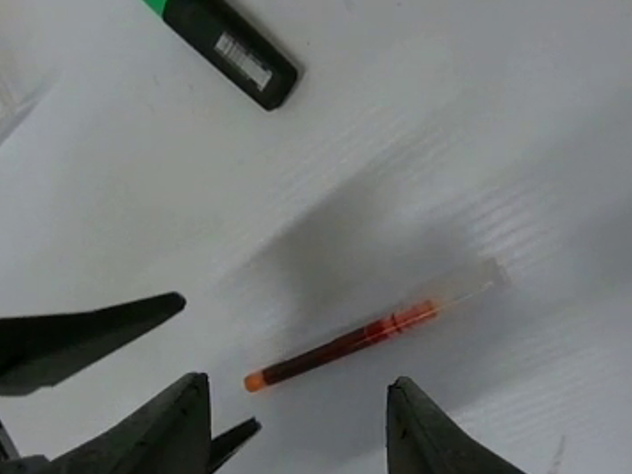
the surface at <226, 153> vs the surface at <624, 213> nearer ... the surface at <624, 213>
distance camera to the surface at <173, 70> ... 36.4 cm
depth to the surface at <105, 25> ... 38.3 cm
